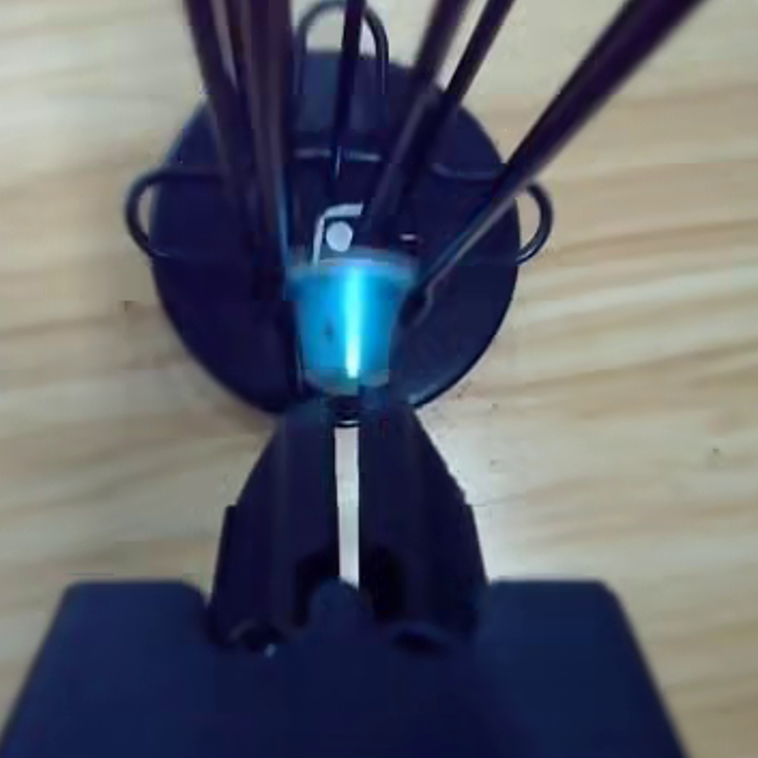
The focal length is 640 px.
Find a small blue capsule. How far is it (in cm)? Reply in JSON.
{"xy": [348, 318], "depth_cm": 15.7}
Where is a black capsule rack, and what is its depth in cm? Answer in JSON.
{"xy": [213, 286], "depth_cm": 18.8}
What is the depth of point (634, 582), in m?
0.205
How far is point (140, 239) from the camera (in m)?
0.168
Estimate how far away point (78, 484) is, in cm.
19.3
